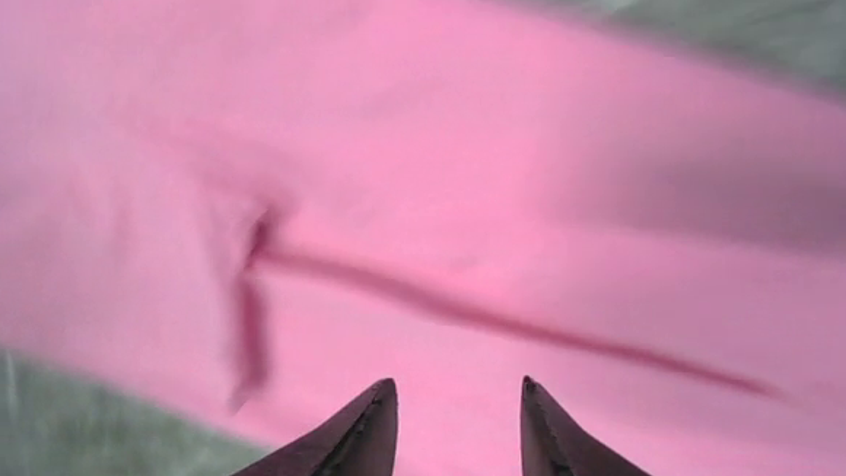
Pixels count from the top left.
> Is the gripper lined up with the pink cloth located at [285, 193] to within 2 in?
no
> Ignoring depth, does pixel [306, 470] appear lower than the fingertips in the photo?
Yes.
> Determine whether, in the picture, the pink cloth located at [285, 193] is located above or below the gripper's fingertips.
In the picture, the pink cloth located at [285, 193] is above the gripper's fingertips.
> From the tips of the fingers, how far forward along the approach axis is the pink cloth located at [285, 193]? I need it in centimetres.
Still 10.7 cm.
